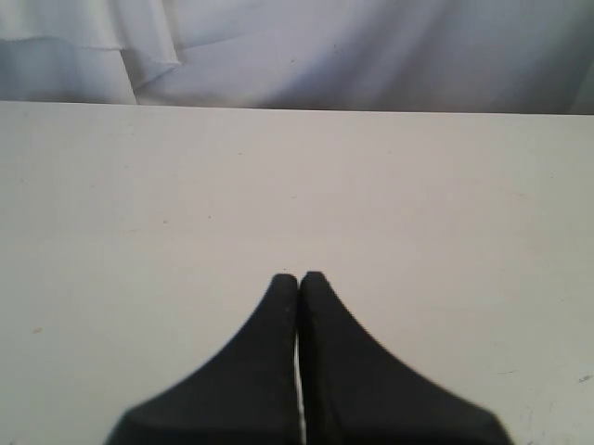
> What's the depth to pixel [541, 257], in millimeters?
404 mm from the camera.
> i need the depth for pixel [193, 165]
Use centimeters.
Depth: 54.7 cm.
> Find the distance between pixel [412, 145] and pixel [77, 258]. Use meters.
About 0.406 m, straight-line.
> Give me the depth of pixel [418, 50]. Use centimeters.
It's roughly 78.0 cm from the lens.
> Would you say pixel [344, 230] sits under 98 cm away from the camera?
Yep
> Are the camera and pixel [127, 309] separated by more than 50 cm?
Nope
